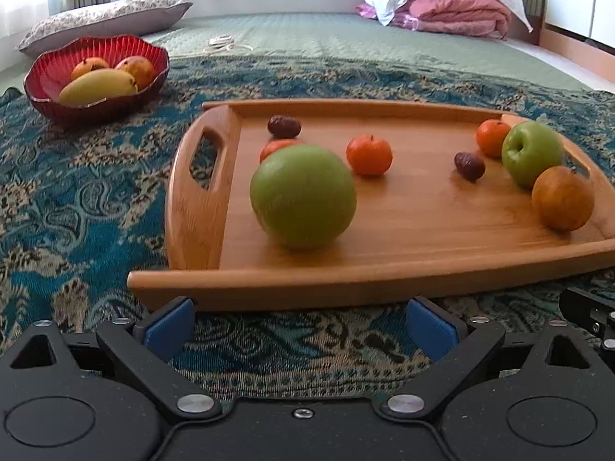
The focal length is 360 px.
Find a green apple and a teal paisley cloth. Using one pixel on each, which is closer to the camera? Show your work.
Green apple: at (303, 190), depth: about 17.9 cm
Teal paisley cloth: at (39, 219), depth: about 24.1 cm
Compare the depths: 17.9 < 24.1
Answer: green apple
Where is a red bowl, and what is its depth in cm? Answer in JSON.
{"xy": [46, 78], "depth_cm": 38.8}
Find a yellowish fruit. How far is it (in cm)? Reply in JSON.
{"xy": [94, 86], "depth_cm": 37.4}
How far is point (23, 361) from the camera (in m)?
0.066
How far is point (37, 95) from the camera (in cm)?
35.8
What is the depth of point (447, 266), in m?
0.173
